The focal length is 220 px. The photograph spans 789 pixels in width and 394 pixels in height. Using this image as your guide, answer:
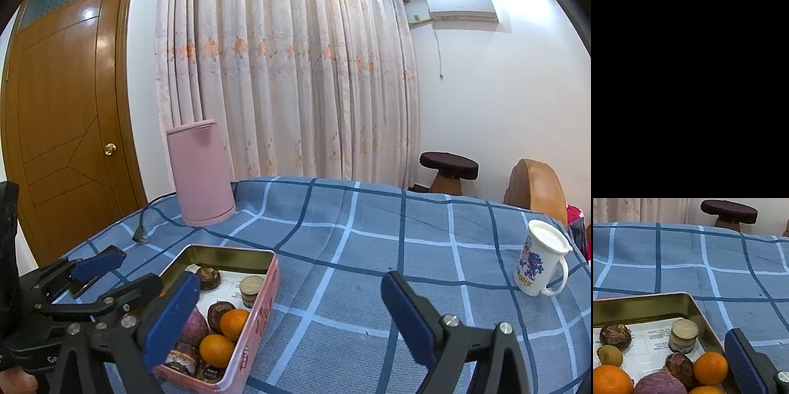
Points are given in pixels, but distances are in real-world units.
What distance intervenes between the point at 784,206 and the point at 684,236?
2.333m

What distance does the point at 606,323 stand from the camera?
0.279 meters

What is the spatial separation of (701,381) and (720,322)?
0.435 feet

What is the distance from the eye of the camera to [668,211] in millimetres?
2098

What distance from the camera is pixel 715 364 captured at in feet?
0.663

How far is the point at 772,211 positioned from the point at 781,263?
2229 millimetres

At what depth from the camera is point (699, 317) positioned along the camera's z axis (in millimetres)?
271

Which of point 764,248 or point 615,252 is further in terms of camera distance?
point 764,248

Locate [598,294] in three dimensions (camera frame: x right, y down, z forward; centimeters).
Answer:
(-14.9, 0.0, 33.4)

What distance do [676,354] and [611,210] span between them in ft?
4.586

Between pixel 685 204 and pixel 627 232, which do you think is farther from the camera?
pixel 685 204

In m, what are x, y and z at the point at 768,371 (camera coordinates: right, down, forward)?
(0.034, 0.033, 0.086)

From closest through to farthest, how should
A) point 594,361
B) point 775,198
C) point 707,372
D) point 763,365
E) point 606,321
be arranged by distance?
1. point 763,365
2. point 707,372
3. point 594,361
4. point 606,321
5. point 775,198

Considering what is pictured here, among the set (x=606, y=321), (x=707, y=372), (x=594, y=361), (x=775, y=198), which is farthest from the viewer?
(x=775, y=198)

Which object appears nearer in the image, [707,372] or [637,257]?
[707,372]

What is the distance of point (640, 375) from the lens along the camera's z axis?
0.227 metres

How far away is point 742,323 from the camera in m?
0.329

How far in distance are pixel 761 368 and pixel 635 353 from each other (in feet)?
0.639

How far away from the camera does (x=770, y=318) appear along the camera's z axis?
1.143 ft

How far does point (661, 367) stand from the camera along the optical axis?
242mm

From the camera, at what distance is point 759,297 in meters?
0.397

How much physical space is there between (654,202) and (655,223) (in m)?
1.431

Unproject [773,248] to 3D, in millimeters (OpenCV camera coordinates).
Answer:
(214, -114, 525)
